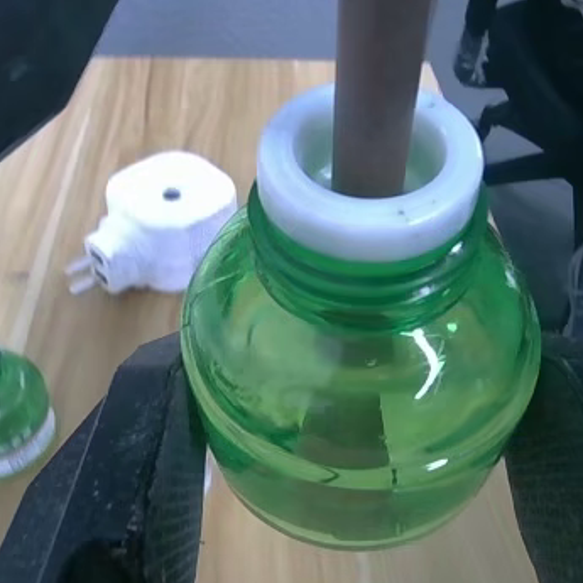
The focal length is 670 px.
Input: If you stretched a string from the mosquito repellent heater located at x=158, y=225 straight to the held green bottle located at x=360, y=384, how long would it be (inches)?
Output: 9.3 inches
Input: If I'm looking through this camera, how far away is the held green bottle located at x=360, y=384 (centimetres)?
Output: 6.8 centimetres
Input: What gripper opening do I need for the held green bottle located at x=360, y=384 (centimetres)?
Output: 3.9 centimetres
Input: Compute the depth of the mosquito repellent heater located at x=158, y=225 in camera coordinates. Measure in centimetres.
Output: 29.1 centimetres
